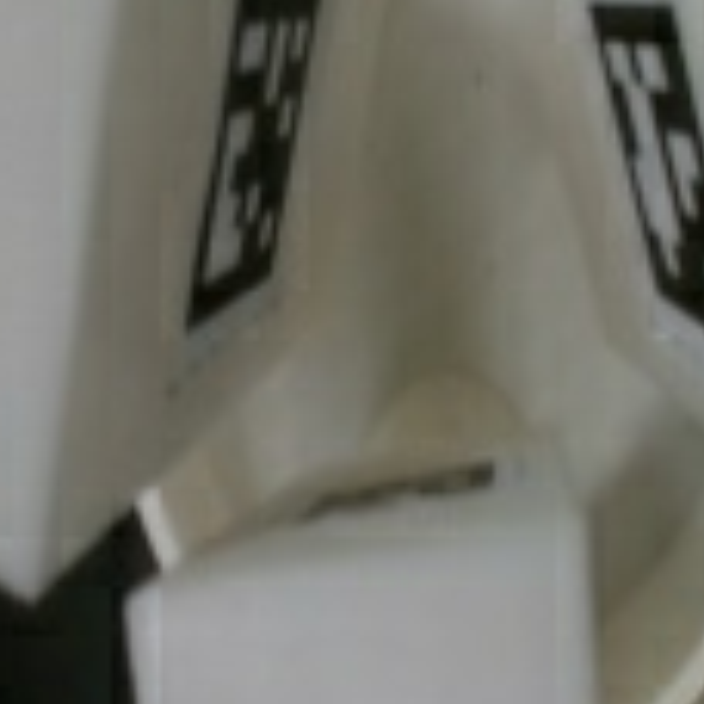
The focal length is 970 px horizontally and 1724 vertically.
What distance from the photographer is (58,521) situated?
2.94 inches

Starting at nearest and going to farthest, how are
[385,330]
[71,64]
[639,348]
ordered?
[71,64] → [639,348] → [385,330]

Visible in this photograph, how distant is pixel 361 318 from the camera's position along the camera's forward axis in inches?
6.30

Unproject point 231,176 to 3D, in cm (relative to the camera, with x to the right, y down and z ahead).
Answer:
(-1.2, -1.0, 9.5)

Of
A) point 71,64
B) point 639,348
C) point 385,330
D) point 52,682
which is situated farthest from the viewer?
point 52,682

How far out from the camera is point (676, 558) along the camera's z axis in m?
0.15

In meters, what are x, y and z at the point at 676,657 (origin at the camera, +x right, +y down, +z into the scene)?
(0.048, 0.025, 0.144)

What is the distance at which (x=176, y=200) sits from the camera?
83 millimetres

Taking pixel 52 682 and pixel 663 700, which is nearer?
pixel 663 700

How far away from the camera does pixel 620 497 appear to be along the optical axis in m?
0.16

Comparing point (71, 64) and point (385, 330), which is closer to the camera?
point (71, 64)

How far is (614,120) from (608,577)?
61 mm

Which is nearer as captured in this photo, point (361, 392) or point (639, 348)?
point (639, 348)

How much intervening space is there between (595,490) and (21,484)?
108 millimetres

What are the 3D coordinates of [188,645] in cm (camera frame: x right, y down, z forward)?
(-1.3, 1.3, 7.5)

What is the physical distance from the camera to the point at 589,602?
0.07 meters

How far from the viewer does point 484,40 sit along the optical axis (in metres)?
0.15

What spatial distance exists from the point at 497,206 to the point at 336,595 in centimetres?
8.7

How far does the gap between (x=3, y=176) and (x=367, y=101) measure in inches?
3.37

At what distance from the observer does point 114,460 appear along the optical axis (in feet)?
0.27

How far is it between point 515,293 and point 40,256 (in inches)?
3.89

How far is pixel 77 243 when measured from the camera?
7.0 centimetres
